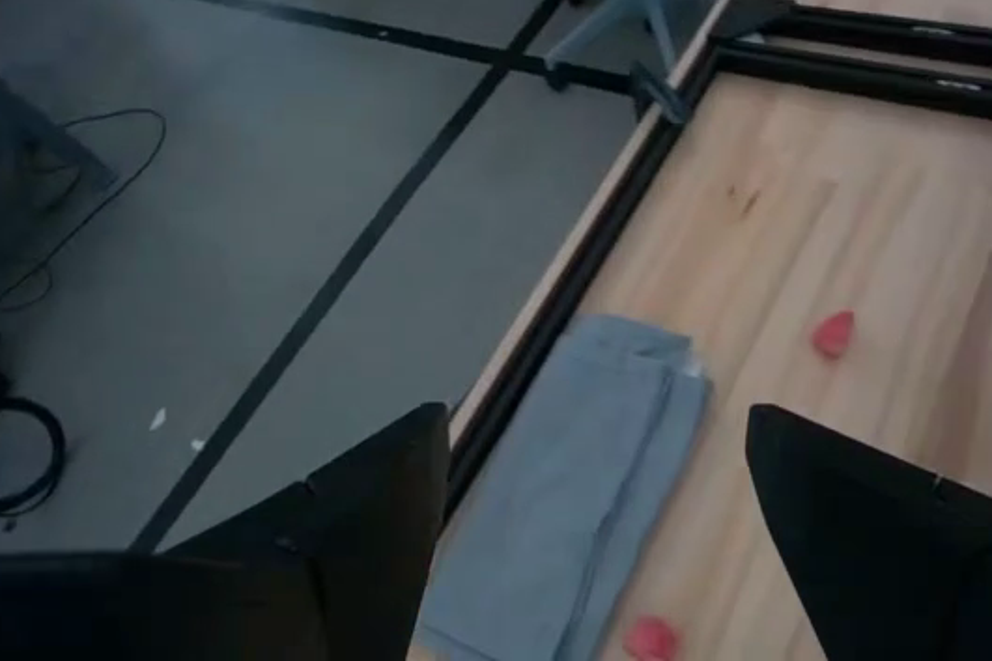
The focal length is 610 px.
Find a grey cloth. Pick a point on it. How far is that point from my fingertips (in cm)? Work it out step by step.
Where the fingertips would meet: at (600, 436), depth ≈ 11.0 cm
Grey cloth: at (574, 486), depth ≈ 40.0 cm
Ahead = object depth - fingertip depth = 40.0 - 11.0 = 29.0 cm
Right of the fingertips ≈ 1.0 cm
Down from the fingertips ≈ 8.4 cm
Total distance = √(ahead² + right² + down²) = √(29.0² + 1.0² + 8.4²) = 30.2 cm
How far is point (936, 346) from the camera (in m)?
0.40
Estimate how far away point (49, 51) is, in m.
2.79
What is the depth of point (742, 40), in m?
0.55
